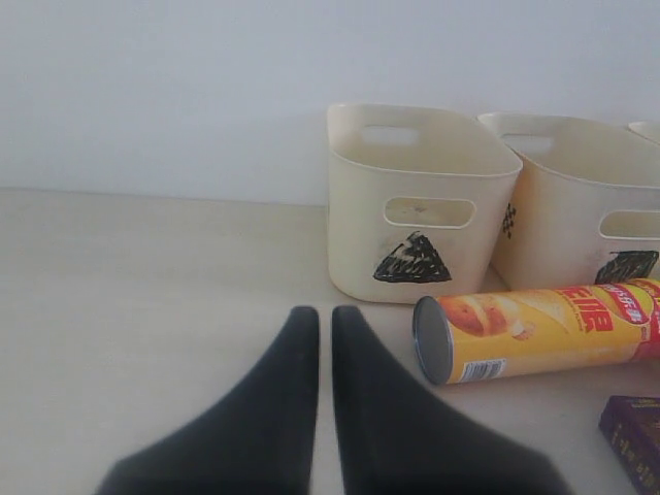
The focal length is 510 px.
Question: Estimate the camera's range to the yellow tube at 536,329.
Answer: About 39.0 cm.

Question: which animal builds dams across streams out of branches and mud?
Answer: a beaver

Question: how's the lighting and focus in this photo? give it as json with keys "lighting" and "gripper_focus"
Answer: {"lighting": "dim", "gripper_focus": "blurry"}

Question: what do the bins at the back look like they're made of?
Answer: they look like they're made of smooth plastic.

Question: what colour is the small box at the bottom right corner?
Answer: dark purple

